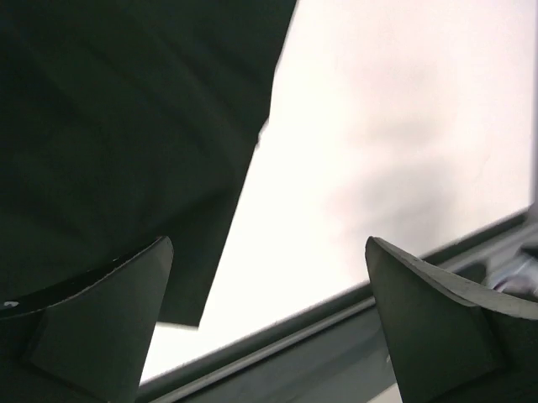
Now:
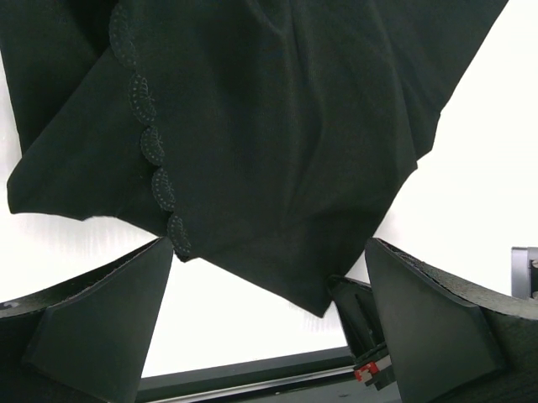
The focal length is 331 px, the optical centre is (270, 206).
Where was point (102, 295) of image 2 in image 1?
on the gripper
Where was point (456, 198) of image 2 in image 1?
[320, 174]
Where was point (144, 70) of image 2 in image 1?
out of view
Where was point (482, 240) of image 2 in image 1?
[360, 208]
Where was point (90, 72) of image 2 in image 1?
out of view
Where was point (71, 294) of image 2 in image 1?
on the gripper
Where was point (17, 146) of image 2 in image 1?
out of view
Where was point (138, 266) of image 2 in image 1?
on the gripper
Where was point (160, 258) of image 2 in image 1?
on the gripper
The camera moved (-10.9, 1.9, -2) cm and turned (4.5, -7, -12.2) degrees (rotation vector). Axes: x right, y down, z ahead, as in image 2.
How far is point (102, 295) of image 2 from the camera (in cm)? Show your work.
In image 1: it moves with the camera, so can't triangulate
Depth: about 8.9 cm
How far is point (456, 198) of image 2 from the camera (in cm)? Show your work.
In image 1: (320, 174)
Lens distortion: small
Without the rotation = (320, 174) rotated by (-4.5, 7, 12.2) degrees = (365, 215)
Parallax in x = 365 - 456 = -91 px
Pixels from centre = 365 - 270 = 95 px
Depth = (focal length * move right - pixels from centre * move ahead) / parallax = (331 * (-10.9) - 95 * (-2)) / (-91) = (-3607.9 - (-190)) / (-91) = -3417.9 / (-91) = 37.6 cm
